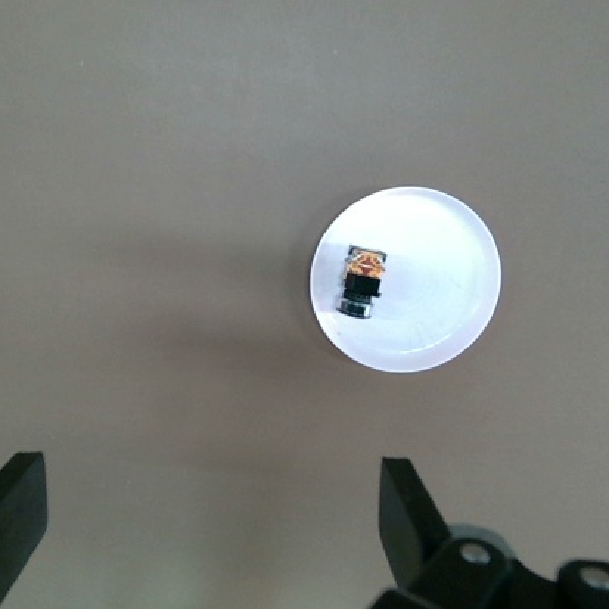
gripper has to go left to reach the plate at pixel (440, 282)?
No

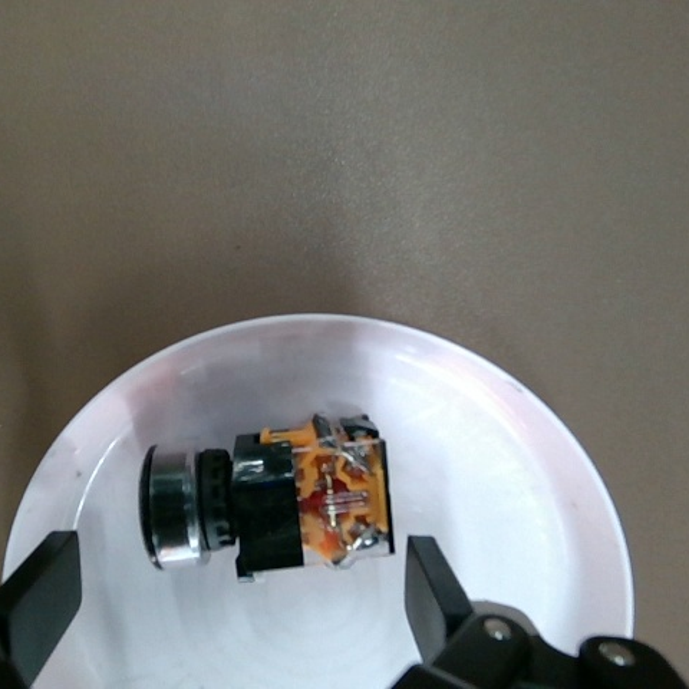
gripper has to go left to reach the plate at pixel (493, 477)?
No

